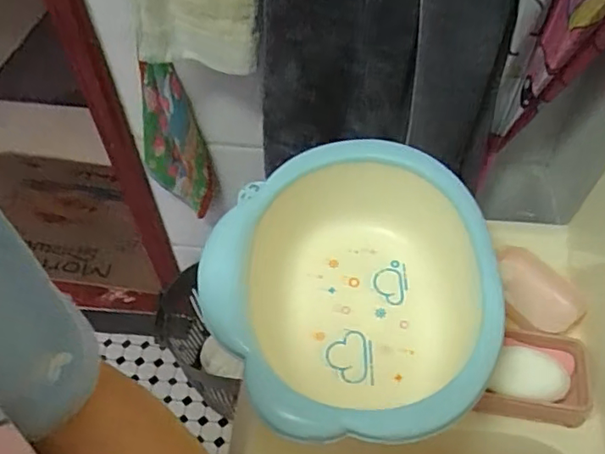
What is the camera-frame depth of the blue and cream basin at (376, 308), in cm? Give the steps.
Opposite edges: (196, 291), (502, 291)
Actual size across the line of sight ≈ 31.1 cm
Size in pixels = 502 − 196 = 306 px
Focal length ≈ 560 px
Distance from the camera = focal length × actual size ÷ size in pixels = 560 × 31.1 ÷ 306 = 56.9 cm
